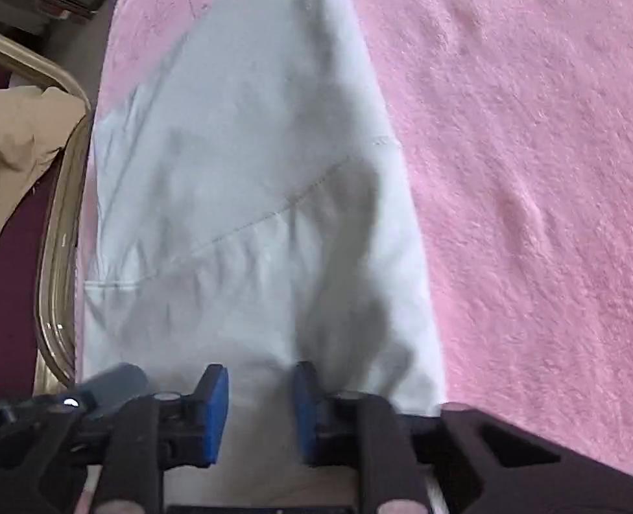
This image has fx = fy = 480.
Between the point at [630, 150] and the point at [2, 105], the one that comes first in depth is the point at [630, 150].
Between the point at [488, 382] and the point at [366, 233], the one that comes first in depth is the point at [488, 382].
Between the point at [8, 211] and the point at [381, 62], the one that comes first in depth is the point at [381, 62].
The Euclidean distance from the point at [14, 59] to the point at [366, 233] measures 48.8 centimetres.
